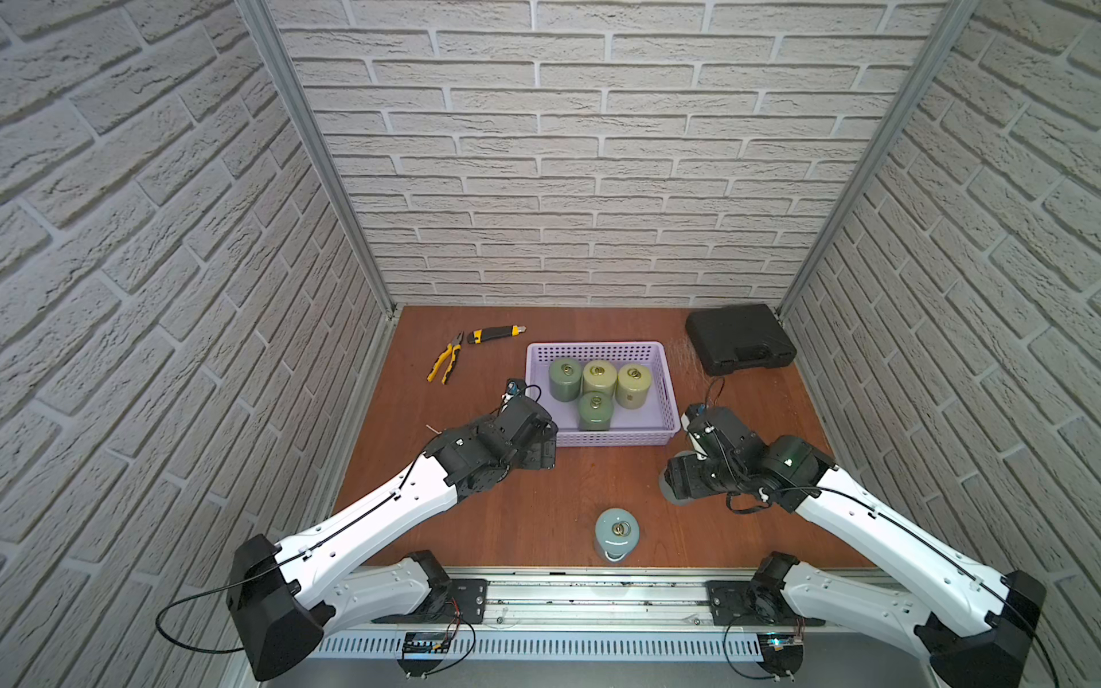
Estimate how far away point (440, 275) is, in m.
1.18
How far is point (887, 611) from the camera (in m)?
0.51
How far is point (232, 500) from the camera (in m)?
0.69
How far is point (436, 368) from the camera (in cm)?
107.3
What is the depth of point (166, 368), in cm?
56.5
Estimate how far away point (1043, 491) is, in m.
0.59
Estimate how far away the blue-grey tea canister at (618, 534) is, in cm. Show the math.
Physical span ≈ 8.1 cm
Edge pixels: (596, 534), (640, 534)
Span in pixels = 640 − 596 = 44 px
Focal length ≈ 420 px
Distance = focal length × physical span / span in pixels = 420 × 8.1 / 44 = 77.3 cm
